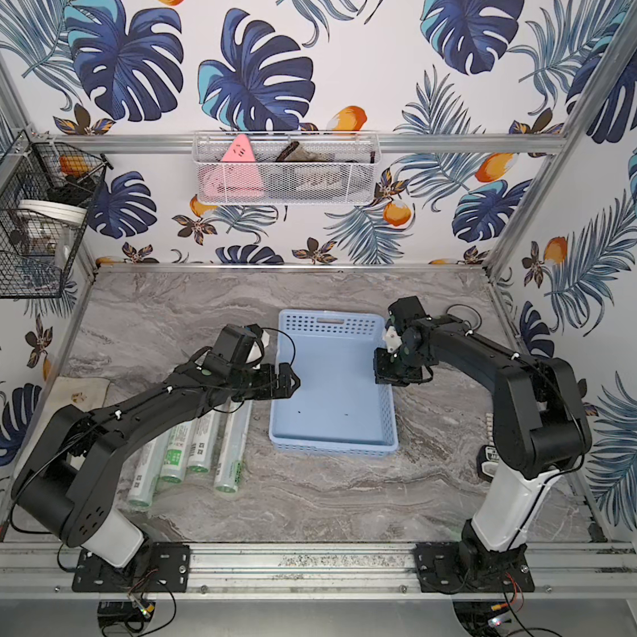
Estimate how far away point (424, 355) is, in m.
0.734
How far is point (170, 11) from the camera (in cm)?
76.7
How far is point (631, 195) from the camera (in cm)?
79.5
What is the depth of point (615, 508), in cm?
83.2
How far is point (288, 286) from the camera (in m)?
1.197
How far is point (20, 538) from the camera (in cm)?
79.7
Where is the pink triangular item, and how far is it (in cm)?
(240, 149), 90.0 cm
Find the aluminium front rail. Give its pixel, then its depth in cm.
(565, 573), 76.9 cm
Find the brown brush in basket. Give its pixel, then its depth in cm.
(293, 152), 92.3 cm
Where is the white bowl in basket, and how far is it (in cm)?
(65, 211), 81.5 cm
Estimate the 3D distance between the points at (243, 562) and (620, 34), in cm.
120.0
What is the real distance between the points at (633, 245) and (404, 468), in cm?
60.5
